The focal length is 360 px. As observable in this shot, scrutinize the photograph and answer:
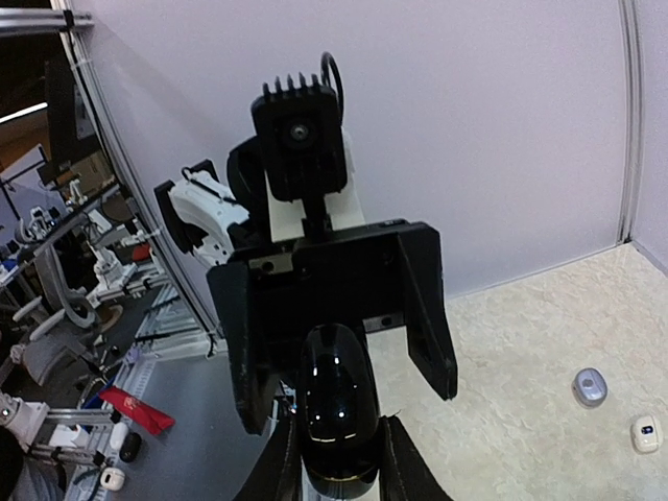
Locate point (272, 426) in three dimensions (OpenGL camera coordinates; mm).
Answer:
(-105, -298, -543)

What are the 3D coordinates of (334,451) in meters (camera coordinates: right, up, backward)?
(0.000, -0.049, -0.077)

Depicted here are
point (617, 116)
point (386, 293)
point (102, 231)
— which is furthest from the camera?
point (102, 231)

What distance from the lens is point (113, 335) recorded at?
2.407 meters

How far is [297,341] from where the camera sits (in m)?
0.183

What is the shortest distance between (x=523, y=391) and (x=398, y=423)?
0.498m

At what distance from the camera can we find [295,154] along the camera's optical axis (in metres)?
0.145

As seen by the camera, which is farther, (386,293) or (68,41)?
(68,41)

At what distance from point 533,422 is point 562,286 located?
12.39 inches

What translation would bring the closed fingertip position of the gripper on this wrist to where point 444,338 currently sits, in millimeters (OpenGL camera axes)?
(36, 22, -21)

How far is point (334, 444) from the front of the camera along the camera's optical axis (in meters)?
0.078

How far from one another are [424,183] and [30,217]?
12.265 feet

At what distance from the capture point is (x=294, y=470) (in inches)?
2.96

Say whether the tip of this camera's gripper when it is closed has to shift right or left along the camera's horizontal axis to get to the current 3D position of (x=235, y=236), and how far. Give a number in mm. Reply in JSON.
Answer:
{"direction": "left", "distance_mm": 94}

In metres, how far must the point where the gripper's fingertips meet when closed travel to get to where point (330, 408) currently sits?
0.019

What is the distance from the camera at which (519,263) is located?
0.719 m

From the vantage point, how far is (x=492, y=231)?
26.65 inches

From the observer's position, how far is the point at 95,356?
5.481 ft

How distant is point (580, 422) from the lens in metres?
0.383

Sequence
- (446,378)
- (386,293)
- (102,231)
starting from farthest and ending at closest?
1. (102,231)
2. (386,293)
3. (446,378)

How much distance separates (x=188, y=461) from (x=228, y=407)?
0.432 ft

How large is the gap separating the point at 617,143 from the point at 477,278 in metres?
0.448

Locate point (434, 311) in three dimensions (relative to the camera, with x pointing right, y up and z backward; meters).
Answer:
(0.036, -0.022, -0.124)

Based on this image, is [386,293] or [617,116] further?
[617,116]

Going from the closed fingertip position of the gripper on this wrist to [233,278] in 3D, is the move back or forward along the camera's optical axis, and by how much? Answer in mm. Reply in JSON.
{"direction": "forward", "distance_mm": 59}

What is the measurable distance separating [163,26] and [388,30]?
0.370 m

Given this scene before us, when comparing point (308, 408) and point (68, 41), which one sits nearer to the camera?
point (308, 408)
